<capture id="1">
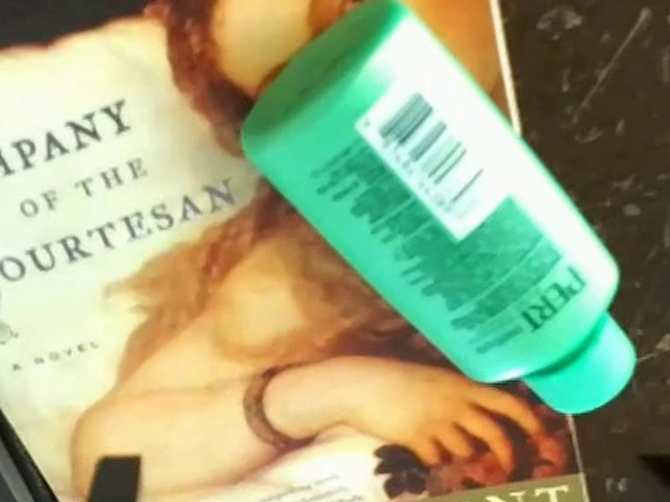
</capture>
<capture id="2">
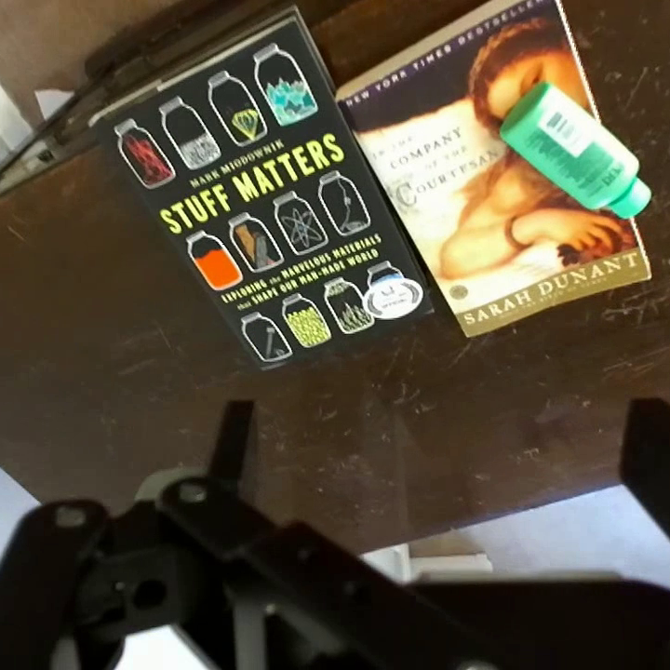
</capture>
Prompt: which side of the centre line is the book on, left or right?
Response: left

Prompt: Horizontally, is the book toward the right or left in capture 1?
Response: left

